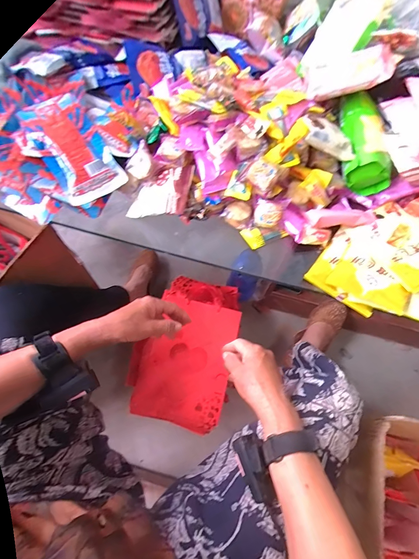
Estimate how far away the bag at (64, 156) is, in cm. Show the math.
Opposite edges: (37, 103), (96, 200)
True size ≈ 19.3 cm
Size in pixels = √((96 - 37)² + (200 - 103)²) = 114 px
Focal length ≈ 300 px
Distance from the camera = focal length · true size / size in pixels = 300 · 19.3 / 114 = 50.8 cm
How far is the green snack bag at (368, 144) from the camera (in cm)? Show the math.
Opposite edges: (361, 92), (369, 195)
True size ≈ 17.7 cm
Size in pixels = √((369 - 361)² + (195 - 92)²) = 103 px
Distance from the camera = focal length · true size / size in pixels = 300 · 17.7 / 103 = 51.6 cm
